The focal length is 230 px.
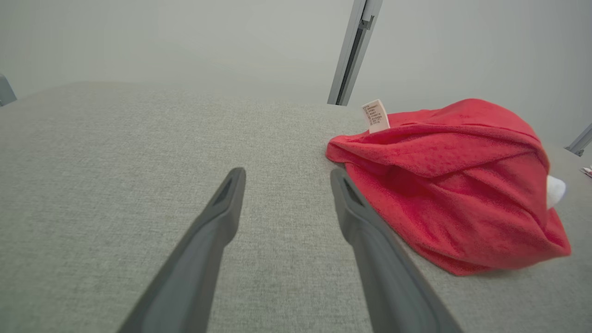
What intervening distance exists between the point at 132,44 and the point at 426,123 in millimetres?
734

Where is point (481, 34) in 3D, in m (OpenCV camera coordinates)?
(0.533, -0.358, 0.621)

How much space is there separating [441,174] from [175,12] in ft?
2.223

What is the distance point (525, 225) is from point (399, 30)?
636 mm

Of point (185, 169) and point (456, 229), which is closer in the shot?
point (456, 229)

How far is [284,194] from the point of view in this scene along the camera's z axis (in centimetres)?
20.5

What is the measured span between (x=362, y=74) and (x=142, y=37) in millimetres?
621

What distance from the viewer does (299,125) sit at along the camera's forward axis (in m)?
0.317

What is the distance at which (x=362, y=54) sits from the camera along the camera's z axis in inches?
25.69

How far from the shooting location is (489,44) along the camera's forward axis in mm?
637

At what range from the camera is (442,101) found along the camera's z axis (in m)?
0.740

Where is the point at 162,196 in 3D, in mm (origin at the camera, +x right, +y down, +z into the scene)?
(-109, 31, 183)

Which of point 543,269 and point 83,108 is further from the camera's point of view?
point 83,108

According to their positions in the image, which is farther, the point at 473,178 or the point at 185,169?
the point at 185,169

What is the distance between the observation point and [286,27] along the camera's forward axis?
0.588 meters

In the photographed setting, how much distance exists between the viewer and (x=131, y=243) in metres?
0.150

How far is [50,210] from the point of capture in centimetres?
15.9

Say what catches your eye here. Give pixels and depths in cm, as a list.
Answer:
- garment (453, 184): 16.9 cm
